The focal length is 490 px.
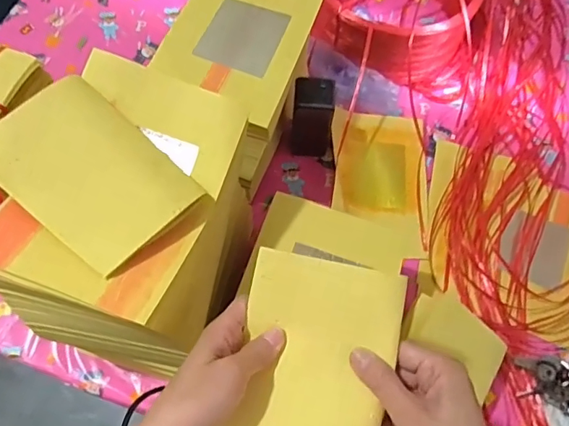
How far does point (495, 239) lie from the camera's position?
69.2 centimetres

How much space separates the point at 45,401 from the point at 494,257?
121.0 cm

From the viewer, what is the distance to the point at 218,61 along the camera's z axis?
0.583 m

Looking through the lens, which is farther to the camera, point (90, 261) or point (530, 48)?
point (530, 48)

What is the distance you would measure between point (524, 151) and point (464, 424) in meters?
0.547

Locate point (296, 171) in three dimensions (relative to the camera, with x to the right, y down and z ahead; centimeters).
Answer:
(1.9, -6.3, 74.6)

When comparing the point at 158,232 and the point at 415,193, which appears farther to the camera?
the point at 415,193

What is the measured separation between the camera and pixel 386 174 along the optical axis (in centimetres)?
73.7

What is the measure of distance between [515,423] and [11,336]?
2.105ft

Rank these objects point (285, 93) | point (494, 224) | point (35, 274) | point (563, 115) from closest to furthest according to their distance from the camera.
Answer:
1. point (35, 274)
2. point (285, 93)
3. point (494, 224)
4. point (563, 115)

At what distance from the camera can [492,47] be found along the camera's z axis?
2.668 feet

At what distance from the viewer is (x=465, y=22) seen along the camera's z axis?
28.17 inches

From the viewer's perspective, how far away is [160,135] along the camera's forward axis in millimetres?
452

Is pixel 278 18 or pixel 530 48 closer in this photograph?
pixel 278 18

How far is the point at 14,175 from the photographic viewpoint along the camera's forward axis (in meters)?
0.404

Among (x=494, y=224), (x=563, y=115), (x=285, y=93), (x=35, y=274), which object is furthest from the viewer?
(x=563, y=115)

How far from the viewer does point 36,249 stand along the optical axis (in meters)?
0.386

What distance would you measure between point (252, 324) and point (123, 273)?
0.109 metres

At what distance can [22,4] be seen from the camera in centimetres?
82.2

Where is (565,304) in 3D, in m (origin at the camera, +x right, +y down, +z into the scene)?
(0.379, 0.124, 0.664)

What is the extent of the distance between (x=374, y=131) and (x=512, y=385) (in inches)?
15.82

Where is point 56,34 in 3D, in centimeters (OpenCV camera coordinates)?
(-37.8, -29.6, 80.5)

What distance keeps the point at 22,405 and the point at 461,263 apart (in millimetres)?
1194
